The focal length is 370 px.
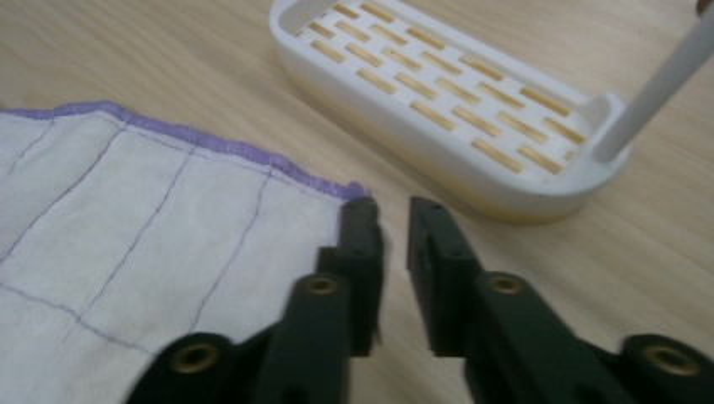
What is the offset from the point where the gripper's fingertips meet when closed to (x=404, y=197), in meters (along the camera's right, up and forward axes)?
(0.011, 0.008, 0.040)

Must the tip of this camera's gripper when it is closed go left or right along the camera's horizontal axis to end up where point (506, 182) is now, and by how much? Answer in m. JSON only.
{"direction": "right", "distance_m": 0.042}

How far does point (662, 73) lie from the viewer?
0.309 ft

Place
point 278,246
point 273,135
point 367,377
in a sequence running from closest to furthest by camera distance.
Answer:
point 367,377 → point 278,246 → point 273,135

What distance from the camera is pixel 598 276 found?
131mm

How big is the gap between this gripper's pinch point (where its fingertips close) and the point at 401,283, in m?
0.030

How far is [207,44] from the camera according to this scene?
207 mm

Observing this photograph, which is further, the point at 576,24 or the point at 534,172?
the point at 576,24

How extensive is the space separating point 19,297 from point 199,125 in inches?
3.97

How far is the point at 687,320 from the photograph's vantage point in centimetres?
12.2

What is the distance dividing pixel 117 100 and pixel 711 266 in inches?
10.69

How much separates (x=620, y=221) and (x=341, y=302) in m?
0.129

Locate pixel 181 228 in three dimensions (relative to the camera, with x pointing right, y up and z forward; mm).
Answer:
(-74, -11, 154)

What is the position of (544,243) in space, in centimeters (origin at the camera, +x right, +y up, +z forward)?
(7.2, -1.6, 13.8)

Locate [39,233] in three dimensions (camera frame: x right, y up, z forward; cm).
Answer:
(-13.8, -1.4, 15.8)

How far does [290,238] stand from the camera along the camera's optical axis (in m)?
0.147

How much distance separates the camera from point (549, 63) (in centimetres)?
18.0

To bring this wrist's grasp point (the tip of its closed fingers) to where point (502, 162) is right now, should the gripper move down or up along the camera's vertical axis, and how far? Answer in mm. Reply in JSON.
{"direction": "up", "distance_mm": 22}

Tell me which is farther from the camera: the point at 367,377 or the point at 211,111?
the point at 211,111

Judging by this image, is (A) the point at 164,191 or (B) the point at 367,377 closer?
(B) the point at 367,377

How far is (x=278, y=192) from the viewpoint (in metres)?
0.158

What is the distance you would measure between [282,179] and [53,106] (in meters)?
0.139

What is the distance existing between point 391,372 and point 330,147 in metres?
0.096

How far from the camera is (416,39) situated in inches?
7.00

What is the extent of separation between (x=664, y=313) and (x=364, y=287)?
11.7 cm

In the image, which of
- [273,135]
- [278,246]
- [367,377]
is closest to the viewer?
[367,377]

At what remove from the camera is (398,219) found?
5.81 inches
